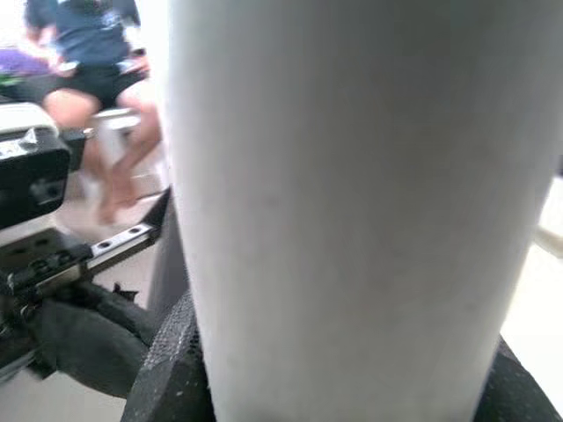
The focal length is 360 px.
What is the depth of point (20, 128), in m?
0.149
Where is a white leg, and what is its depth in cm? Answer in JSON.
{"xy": [352, 211], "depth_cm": 4.6}
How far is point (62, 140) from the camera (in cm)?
15.5
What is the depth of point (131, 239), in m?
0.186
